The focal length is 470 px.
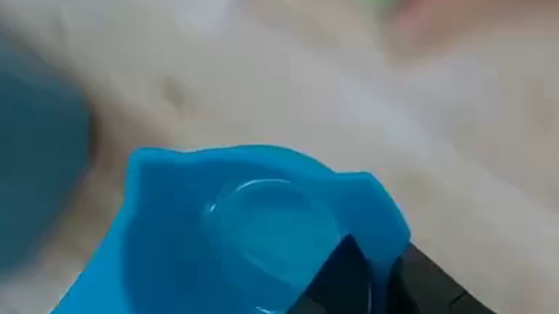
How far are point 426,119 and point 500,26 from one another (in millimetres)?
49

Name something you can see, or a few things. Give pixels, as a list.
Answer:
- light blue cup (230, 261)

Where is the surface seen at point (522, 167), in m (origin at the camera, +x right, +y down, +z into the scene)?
(0.102, 0.004, 0.187)

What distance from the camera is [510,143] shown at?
0.621 ft

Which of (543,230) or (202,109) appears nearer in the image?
(543,230)

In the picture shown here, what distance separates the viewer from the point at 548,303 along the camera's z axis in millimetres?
181

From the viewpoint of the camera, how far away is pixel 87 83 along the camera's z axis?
0.255 meters

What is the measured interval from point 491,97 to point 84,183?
0.668 feet

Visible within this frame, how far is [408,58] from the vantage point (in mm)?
204

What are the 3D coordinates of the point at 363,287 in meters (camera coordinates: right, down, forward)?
(0.014, 0.022, 0.076)

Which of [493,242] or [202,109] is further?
[202,109]

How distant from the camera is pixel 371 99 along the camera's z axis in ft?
0.684

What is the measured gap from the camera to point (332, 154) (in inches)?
8.36

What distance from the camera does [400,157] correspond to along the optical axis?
0.666 ft

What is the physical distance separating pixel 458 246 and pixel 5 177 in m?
0.189

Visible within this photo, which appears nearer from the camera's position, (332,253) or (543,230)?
(332,253)

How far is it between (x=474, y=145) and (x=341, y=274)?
136mm

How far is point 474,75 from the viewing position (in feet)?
0.641
